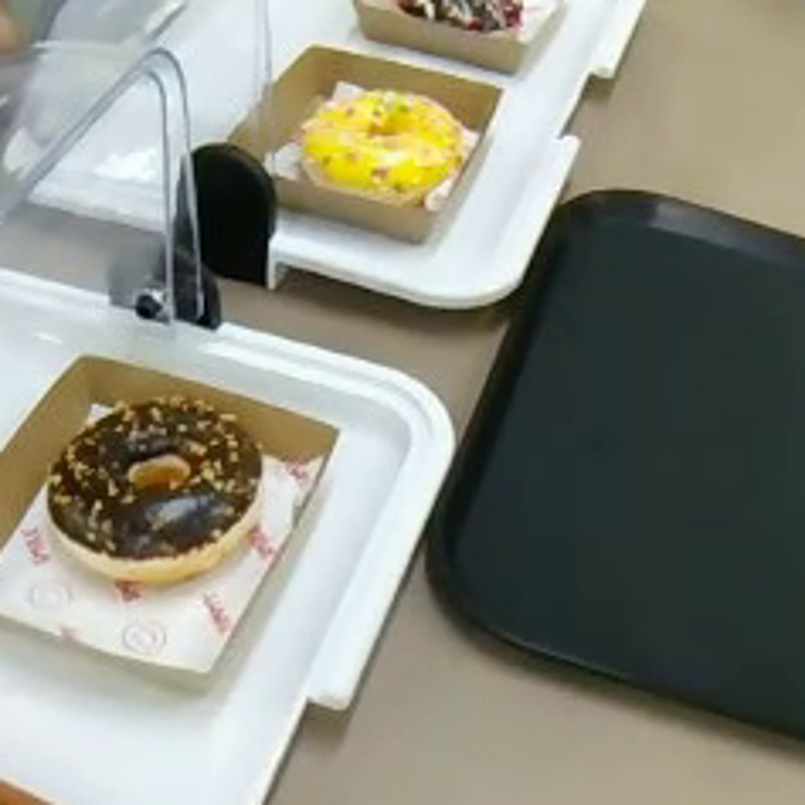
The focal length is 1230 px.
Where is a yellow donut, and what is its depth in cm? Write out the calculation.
Position in the image: (392, 144)
Edges: (306, 124), (461, 162)
Size in the image = sqrt((461 - 306)^2 + (162 - 124)^2) = 160 px
Real size: about 9.3 cm
Depth = focal length * real size / size in the image = 1230 * 9.3 / 160 = 71.5 cm
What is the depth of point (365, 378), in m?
0.57
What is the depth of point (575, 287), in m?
0.66
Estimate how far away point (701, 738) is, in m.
0.48
